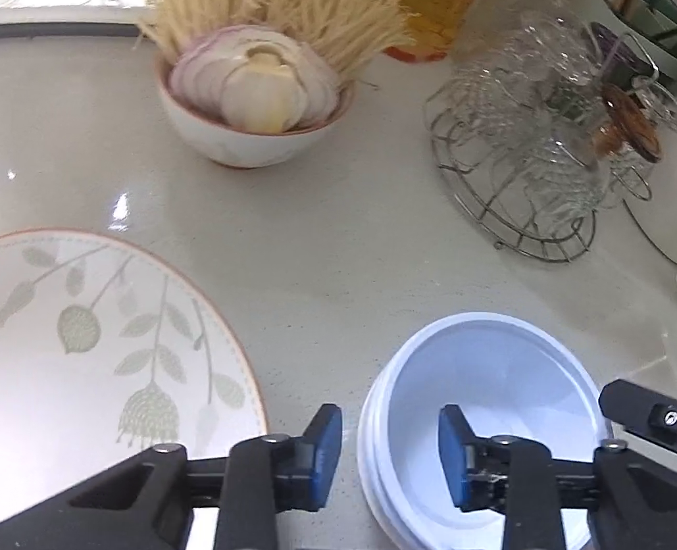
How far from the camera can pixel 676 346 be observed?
14.92 inches

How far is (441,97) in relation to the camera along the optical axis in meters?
0.42

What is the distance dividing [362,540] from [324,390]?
0.08 m

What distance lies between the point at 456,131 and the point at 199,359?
0.933 ft

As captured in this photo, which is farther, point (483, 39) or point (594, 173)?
point (483, 39)

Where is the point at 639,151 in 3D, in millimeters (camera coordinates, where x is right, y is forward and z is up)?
(174, 246, 76)

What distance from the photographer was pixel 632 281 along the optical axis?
1.295 ft

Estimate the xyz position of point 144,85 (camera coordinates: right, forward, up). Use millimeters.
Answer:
(-142, 319, 137)

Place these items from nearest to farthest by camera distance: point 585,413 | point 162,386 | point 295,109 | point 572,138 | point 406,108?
1. point 585,413
2. point 162,386
3. point 295,109
4. point 572,138
5. point 406,108

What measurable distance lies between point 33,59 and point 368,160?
0.28 m

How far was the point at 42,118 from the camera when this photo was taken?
280mm

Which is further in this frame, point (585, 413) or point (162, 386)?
point (162, 386)

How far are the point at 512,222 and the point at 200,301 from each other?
0.839 feet

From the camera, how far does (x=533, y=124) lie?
0.29 metres

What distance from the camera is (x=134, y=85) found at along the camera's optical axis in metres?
0.32

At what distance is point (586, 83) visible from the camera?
0.26m

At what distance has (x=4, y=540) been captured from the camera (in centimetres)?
5.5

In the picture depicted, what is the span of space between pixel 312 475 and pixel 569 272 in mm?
334

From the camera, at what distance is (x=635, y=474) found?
0.08 m

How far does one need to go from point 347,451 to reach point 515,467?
17.0cm

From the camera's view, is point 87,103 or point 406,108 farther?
point 406,108

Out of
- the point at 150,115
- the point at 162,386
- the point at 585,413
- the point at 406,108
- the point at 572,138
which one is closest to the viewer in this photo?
the point at 585,413

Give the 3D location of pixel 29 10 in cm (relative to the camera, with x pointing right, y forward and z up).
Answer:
(-25.0, 29.2, 21.0)
